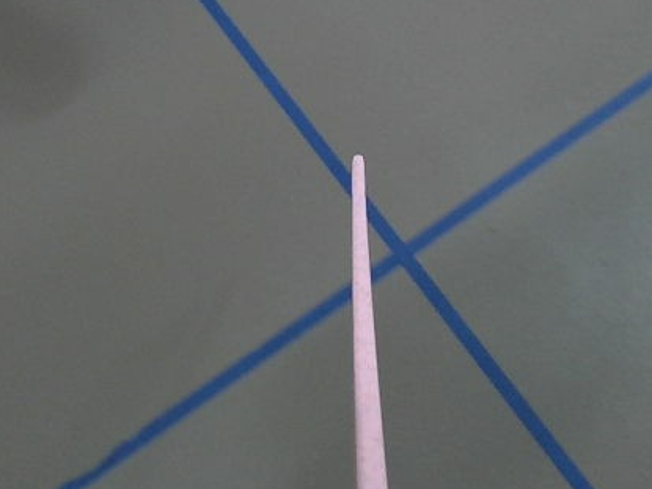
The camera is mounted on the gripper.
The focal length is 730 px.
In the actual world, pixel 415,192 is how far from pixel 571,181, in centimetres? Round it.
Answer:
Best guess: 10 cm.
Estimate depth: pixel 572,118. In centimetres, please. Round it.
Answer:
It's about 49 cm away.
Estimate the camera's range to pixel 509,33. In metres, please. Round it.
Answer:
0.51 m, roughly.
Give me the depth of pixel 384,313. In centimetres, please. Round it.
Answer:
About 46 cm from the camera.
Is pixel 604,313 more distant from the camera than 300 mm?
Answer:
Yep
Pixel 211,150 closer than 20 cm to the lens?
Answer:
Nope
